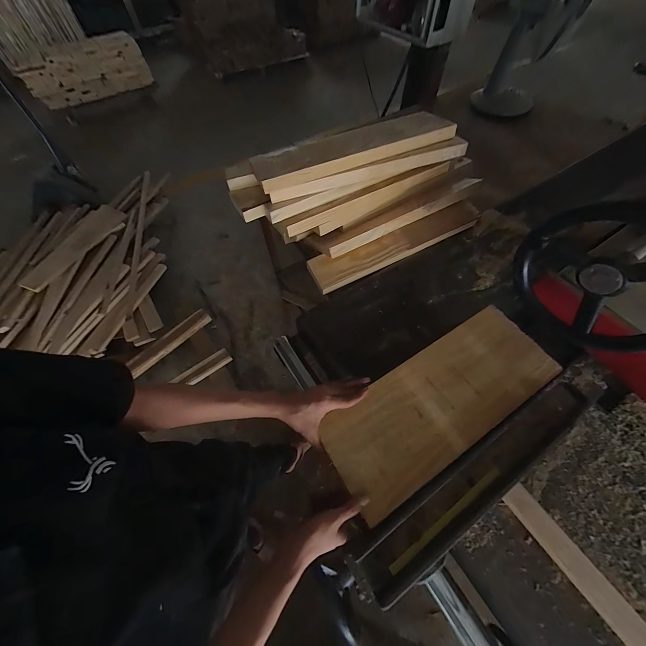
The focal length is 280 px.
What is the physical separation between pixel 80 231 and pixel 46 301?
43.4cm

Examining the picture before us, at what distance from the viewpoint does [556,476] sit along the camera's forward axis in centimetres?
49.5

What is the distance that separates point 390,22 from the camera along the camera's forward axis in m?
1.100

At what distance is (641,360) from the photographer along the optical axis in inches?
19.52

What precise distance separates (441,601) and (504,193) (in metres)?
1.147

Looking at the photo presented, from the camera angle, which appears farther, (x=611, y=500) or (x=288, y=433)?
(x=288, y=433)

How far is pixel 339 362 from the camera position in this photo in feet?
2.243

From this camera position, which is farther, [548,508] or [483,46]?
[483,46]

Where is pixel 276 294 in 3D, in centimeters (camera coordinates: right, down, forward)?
(-28.6, -17.5, 172.0)

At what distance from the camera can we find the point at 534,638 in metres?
0.397

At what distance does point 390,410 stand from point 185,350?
4.203 ft

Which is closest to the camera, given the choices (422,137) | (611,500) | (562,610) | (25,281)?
(562,610)

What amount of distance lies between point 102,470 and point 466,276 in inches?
30.98

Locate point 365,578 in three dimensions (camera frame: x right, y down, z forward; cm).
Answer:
(6.7, 40.2, 43.5)

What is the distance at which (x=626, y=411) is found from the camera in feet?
1.780

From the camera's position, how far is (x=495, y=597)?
1.375 ft

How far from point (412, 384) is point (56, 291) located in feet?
5.284

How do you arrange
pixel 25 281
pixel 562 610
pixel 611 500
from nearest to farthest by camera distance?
pixel 562 610 → pixel 611 500 → pixel 25 281

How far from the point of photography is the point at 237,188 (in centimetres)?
69.7

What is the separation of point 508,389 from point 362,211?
0.524 metres

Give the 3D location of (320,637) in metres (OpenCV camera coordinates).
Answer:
(-0.008, 0.978, 0.860)

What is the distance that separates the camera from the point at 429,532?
17.59 inches

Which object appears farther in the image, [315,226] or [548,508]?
[315,226]
